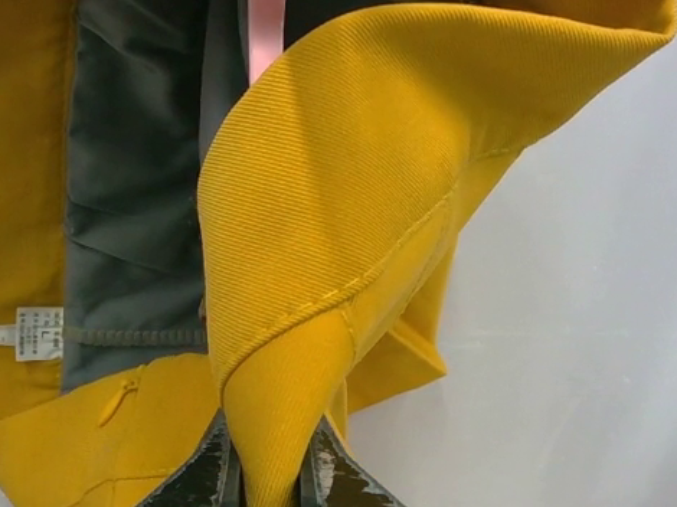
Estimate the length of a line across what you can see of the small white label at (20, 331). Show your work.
Physical size ≈ 2.2 cm
Opposite edges: (20, 307), (20, 360)
Size in pixels = 360 - 307 = 53 px
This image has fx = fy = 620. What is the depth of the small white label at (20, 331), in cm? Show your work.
Distance = focal length × physical size / size in pixels = 620 × 2.2 / 53 = 25.7 cm
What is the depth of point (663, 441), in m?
0.481
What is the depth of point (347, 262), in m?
0.106
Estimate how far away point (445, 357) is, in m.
0.436
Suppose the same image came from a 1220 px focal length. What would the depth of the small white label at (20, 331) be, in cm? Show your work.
Distance = focal length × physical size / size in pixels = 1220 × 2.2 / 53 = 50.6 cm
